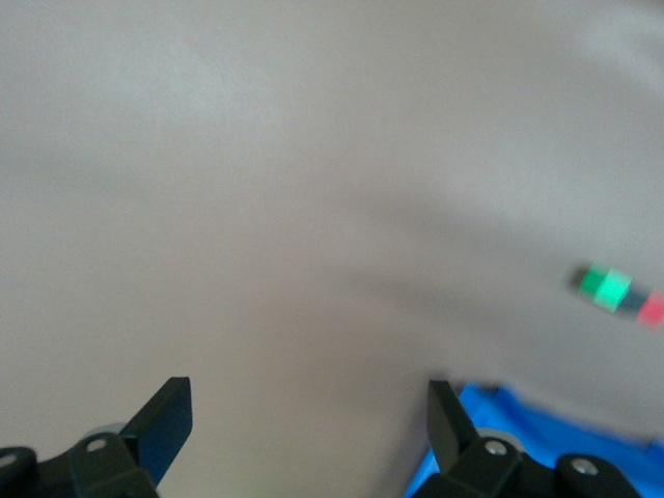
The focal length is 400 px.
**Question:** Is point (63, 382) or point (134, 100) the nearer one?
**Answer:** point (134, 100)

